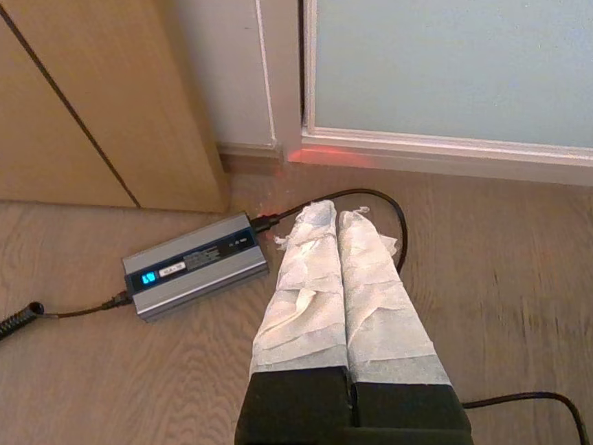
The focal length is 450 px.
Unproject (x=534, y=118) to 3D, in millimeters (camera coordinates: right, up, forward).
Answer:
(367, 160, 699)

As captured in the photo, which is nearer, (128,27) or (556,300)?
(128,27)

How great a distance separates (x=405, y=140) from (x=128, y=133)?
44.9 cm

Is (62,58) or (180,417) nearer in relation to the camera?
(62,58)

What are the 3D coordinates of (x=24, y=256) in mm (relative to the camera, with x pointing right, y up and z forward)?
(-471, -59, 758)

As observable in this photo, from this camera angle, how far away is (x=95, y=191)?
0.74 metres

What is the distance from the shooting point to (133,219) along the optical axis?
0.79 m

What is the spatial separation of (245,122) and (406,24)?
0.937 feet

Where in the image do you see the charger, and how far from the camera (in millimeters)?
(196,265), 694 millimeters

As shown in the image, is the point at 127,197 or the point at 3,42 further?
the point at 127,197

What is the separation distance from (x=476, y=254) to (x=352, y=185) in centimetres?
24.2

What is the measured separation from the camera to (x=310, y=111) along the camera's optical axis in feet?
2.42

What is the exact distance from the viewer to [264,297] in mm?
719

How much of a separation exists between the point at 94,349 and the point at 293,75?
516mm

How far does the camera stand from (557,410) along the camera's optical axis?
2.090ft

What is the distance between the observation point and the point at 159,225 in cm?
77.9

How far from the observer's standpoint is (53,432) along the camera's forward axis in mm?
633

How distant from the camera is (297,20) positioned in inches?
22.58
